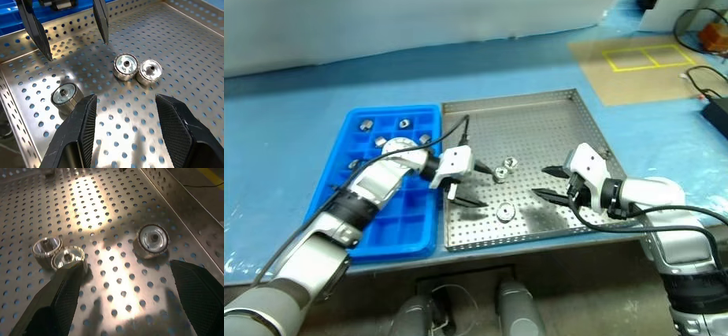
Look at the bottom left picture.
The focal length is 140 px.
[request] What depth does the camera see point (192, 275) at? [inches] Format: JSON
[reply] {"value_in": 3.0}
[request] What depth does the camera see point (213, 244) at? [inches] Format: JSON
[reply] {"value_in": 5.9}
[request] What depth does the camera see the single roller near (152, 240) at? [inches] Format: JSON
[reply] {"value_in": 6.1}
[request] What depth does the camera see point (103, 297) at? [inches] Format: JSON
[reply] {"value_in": 5.7}
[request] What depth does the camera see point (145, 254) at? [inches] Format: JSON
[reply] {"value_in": 6.1}
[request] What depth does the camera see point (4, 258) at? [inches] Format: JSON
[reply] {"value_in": 7.5}
